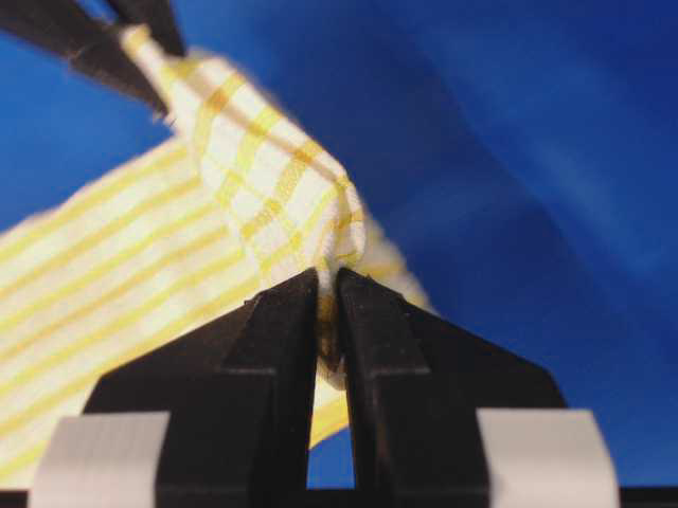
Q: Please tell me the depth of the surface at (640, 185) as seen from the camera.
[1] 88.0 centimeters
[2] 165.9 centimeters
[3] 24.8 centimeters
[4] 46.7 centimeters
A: 3
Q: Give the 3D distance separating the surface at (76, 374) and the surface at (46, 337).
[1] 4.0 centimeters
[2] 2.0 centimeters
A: 2
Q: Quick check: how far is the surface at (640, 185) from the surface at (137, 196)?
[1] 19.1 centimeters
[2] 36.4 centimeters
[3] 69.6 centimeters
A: 1
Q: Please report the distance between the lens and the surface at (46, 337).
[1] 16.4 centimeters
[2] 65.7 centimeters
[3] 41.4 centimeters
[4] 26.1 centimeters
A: 4
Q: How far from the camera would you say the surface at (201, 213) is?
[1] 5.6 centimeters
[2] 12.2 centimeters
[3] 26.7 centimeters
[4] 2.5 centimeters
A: 3
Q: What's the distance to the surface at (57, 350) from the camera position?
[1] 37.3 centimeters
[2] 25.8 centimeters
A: 2
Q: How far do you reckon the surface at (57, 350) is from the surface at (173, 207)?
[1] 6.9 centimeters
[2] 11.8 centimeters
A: 1
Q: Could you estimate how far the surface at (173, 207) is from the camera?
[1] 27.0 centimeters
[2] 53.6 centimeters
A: 1
